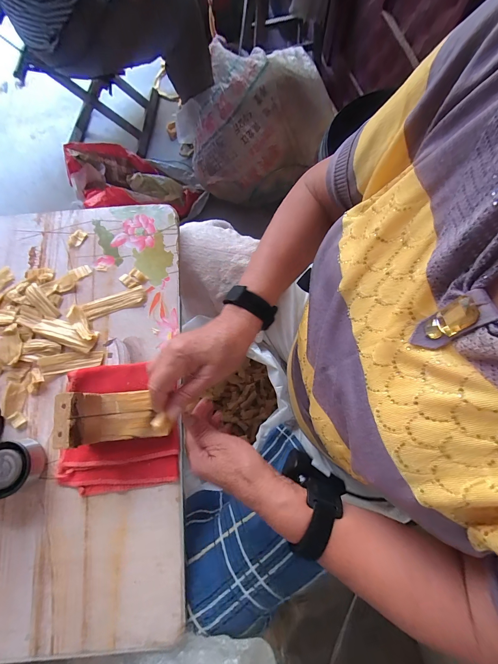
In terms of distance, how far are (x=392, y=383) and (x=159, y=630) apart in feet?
1.319

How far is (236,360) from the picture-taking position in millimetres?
290

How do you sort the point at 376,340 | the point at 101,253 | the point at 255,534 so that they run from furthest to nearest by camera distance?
the point at 101,253, the point at 255,534, the point at 376,340

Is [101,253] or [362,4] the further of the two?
[362,4]

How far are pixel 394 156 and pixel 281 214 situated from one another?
0.140 m

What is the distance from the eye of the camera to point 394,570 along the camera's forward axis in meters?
0.237

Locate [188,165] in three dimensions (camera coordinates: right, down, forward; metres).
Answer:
(-0.244, -0.668, 1.120)

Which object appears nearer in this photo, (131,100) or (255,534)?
(255,534)

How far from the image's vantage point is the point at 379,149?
0.804 ft

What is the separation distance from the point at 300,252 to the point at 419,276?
17.1 centimetres

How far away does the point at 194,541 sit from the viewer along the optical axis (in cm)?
40.0

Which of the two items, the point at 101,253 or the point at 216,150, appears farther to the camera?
the point at 216,150

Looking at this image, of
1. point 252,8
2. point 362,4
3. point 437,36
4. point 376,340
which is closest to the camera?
point 376,340

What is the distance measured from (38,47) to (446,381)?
1229mm

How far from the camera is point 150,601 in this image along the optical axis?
1.114 ft

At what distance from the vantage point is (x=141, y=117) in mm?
1268

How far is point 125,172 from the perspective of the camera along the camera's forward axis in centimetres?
99.9

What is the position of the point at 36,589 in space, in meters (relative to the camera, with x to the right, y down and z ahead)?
(-0.262, 0.319, 0.345)

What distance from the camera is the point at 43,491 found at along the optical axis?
1.206 ft

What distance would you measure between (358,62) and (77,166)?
1033 millimetres

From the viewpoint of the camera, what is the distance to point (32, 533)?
35.8 centimetres

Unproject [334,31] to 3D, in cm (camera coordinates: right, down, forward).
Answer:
(31.9, -112.1, 104.0)

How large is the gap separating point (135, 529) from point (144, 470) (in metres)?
0.072
